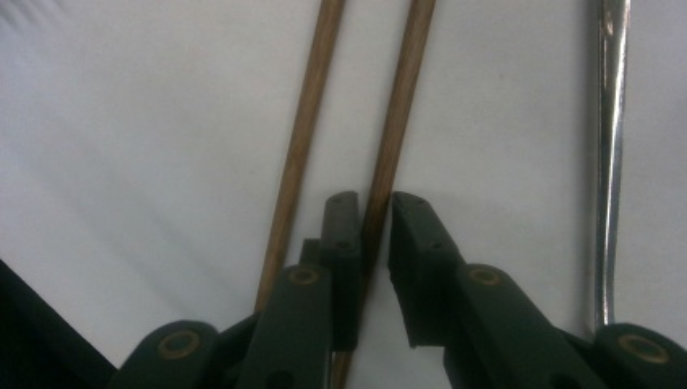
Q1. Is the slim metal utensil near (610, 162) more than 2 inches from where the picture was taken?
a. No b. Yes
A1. b. Yes

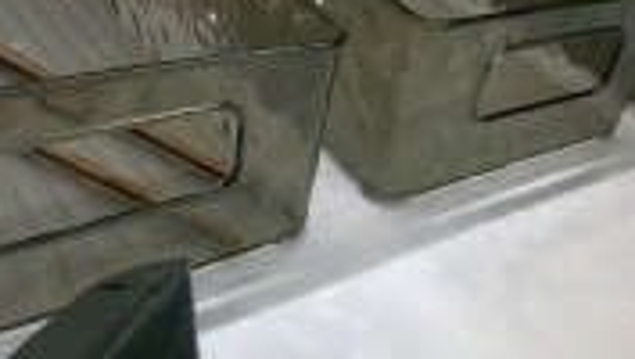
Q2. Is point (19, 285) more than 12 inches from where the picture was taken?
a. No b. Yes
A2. a. No

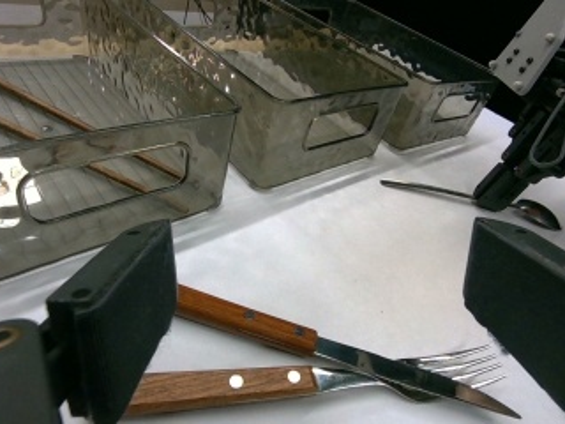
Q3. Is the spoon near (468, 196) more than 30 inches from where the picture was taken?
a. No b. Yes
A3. a. No

